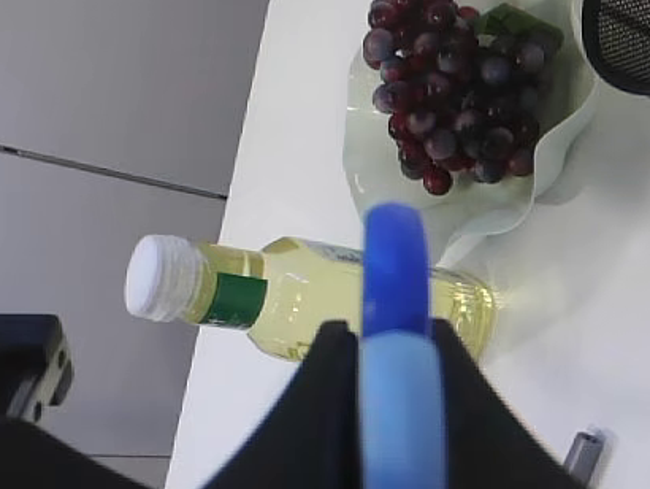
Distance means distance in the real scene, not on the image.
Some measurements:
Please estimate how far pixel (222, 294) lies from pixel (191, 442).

45 cm

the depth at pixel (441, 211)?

48 cm

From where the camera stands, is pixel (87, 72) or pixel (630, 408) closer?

pixel (630, 408)

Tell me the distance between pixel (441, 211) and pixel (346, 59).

23 cm

